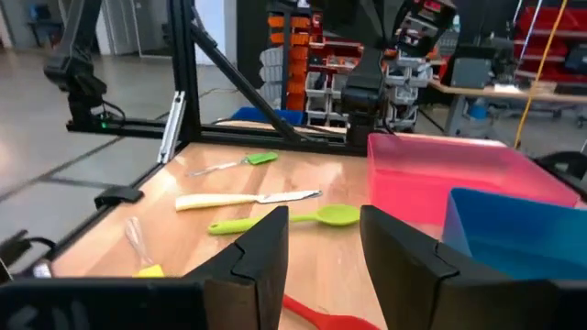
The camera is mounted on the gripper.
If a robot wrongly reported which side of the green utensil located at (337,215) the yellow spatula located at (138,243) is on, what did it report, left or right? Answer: Right.
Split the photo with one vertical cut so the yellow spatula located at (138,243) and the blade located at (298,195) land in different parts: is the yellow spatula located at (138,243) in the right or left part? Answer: Left.
